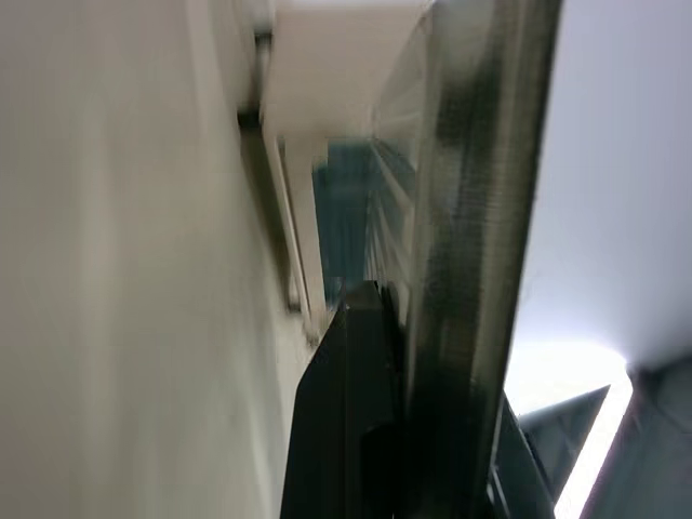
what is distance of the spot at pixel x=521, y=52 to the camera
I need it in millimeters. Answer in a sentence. The camera sees the spot at pixel x=521, y=52 at a depth of 49mm.
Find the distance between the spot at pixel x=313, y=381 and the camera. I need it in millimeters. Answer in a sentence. The spot at pixel x=313, y=381 appears at a camera distance of 65mm.
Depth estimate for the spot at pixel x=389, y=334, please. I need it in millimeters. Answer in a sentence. The depth of the spot at pixel x=389, y=334 is 68mm.
